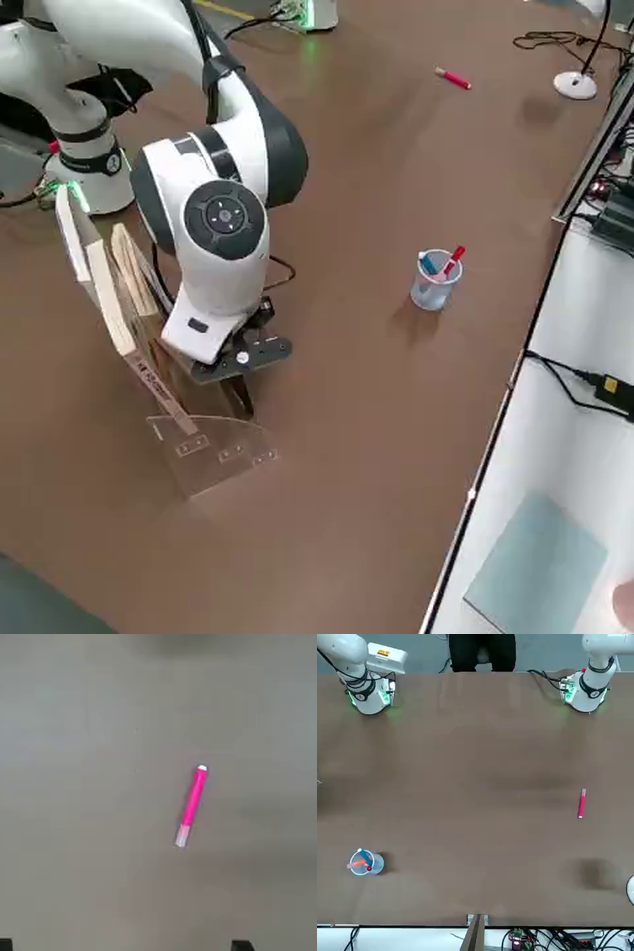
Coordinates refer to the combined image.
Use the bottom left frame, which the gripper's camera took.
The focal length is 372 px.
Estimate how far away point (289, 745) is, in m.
0.574
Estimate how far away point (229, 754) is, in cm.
58.0
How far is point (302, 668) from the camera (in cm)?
55.5
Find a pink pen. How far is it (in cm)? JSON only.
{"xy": [190, 806], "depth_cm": 58.6}
